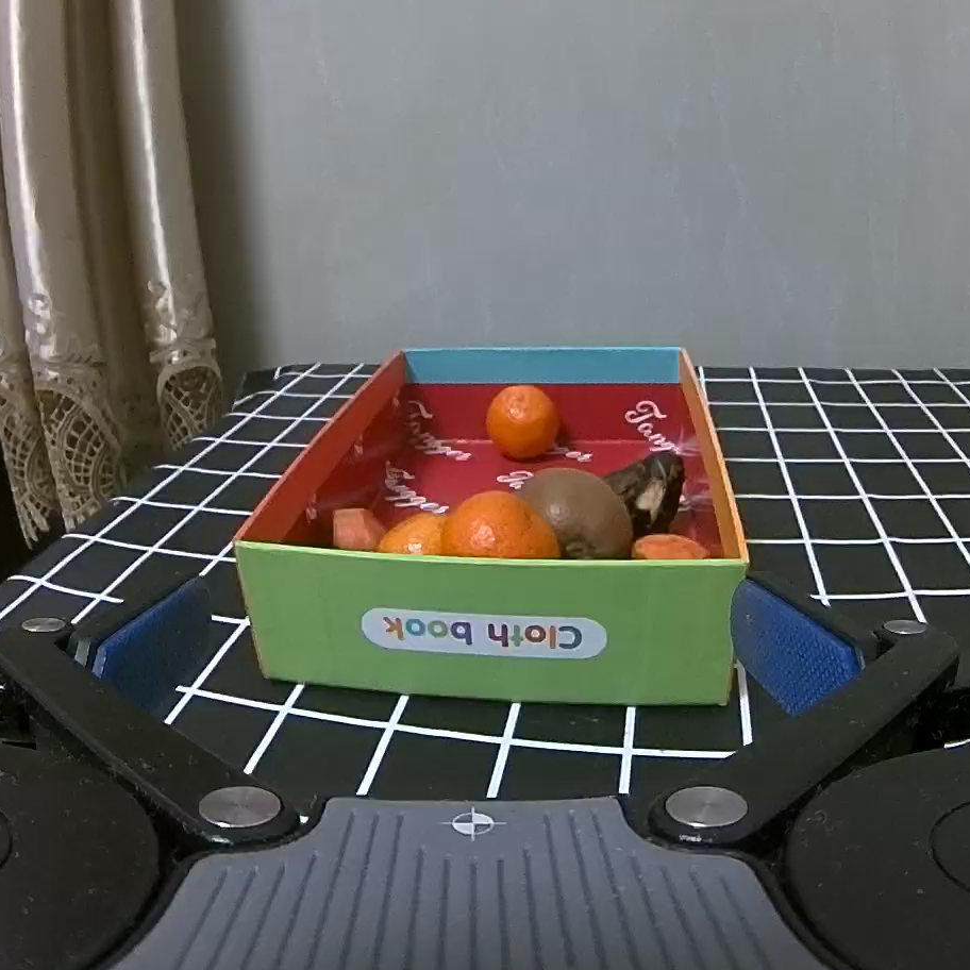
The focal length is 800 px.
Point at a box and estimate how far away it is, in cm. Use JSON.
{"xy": [395, 623], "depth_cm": 24.6}
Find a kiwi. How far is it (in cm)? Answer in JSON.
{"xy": [589, 522], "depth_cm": 29.6}
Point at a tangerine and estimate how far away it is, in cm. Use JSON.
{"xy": [495, 522], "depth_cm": 26.4}
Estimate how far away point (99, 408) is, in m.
0.624
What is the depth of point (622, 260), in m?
0.625
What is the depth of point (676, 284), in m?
0.619
